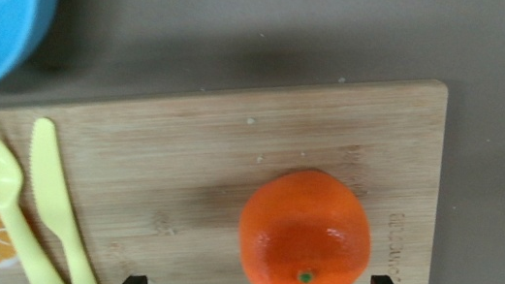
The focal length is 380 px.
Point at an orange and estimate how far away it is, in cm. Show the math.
Pixel: (304, 236)
Opposite edges: (239, 244), (369, 234)
Size in the image = √((369 - 239)² + (244 - 234)²) = 130 px
Actual size ≈ 7.0 cm
Depth = focal length × actual size / size in the image = 380 × 7.0 / 130 = 20.5 cm
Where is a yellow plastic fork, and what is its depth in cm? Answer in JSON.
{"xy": [9, 215], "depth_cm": 22.9}
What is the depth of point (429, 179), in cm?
23.5
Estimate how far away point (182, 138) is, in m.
0.222
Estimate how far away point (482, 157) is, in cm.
24.6
